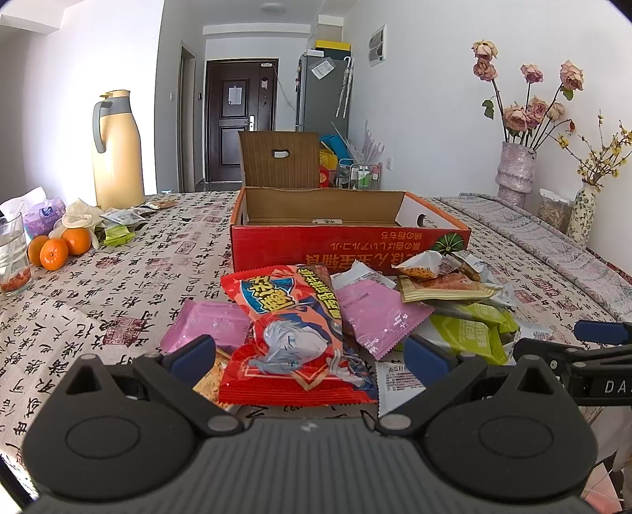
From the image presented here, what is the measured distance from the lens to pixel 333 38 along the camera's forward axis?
3015 millimetres

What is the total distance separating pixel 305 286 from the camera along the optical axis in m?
0.247

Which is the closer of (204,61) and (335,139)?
(335,139)

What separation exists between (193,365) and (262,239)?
0.781 ft

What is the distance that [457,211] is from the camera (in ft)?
2.494

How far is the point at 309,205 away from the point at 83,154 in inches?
118.42

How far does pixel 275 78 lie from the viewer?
4.082m

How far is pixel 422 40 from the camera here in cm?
132.2

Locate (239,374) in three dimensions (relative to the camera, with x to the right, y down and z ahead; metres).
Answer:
(-0.042, 0.065, 0.164)

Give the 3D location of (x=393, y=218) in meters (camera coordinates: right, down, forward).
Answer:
(0.173, -0.095, 0.594)

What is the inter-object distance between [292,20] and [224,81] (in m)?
1.479

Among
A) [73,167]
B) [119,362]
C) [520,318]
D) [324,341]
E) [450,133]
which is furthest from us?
[73,167]

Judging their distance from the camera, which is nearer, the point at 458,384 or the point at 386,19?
the point at 458,384

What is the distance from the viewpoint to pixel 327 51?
8.721 feet

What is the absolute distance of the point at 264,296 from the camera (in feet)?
0.776

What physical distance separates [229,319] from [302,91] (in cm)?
316.9

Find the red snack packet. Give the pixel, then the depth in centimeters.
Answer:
[292,336], 18.4 centimeters

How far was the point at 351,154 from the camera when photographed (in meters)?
2.651

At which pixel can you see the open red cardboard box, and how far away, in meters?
(347,244), 0.354 meters
